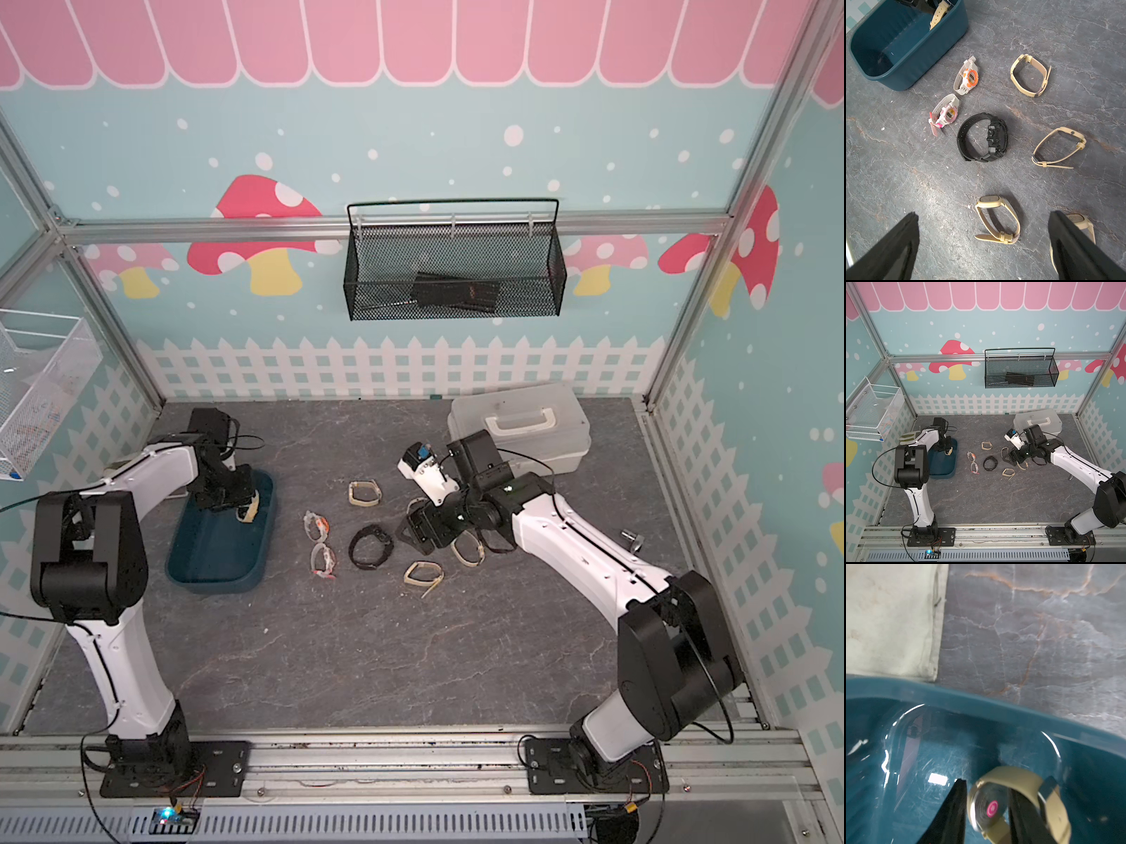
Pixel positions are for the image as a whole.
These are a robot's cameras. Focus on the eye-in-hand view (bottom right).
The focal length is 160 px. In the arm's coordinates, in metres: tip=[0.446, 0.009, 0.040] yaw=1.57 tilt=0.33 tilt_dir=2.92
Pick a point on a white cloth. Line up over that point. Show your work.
White cloth: pixel (868, 620)
Spot straight below the gripper: (984, 784)
Error right in the image ≈ -0.071 m
Error up in the image ≈ 0.096 m
Image right, in the arm's axes = (cos(yaw), sin(yaw)) = (cos(1.57), sin(1.57)) = (0.001, 1.000)
Image up, in the arm's axes = (-sin(yaw), cos(yaw)) = (-1.000, 0.001)
Move = error right * image right + error up * image up = -0.071 * (0.001, 1.000) + 0.096 * (-1.000, 0.001) = (-0.096, -0.071) m
New position = tip + move = (0.446, 0.009) + (-0.096, -0.071) = (0.350, -0.062) m
Distance to move = sqrt((-0.096)^2 + (-0.071)^2) = 0.119 m
Lined up before moving (within 0.02 m)? 0.119 >= 0.02, so no
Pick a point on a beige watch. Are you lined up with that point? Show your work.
Beige watch: pixel (1013, 775)
Spot straight below the gripper: (984, 784)
Error right in the image ≈ 0.017 m
Error up in the image ≈ 0.008 m
Image right, in the arm's axes = (cos(yaw), sin(yaw)) = (cos(1.57), sin(1.57)) = (0.001, 1.000)
Image up, in the arm's axes = (-sin(yaw), cos(yaw)) = (-1.000, 0.001)
Move = error right * image right + error up * image up = 0.017 * (0.001, 1.000) + 0.008 * (-1.000, 0.001) = (-0.008, 0.017) m
New position = tip + move = (0.446, 0.009) + (-0.008, 0.017) = (0.438, 0.026) m
Distance to move = sqrt((-0.008)^2 + 0.017^2) = 0.019 m
Lined up (within 0.02 m)? 0.019 < 0.02, so yes
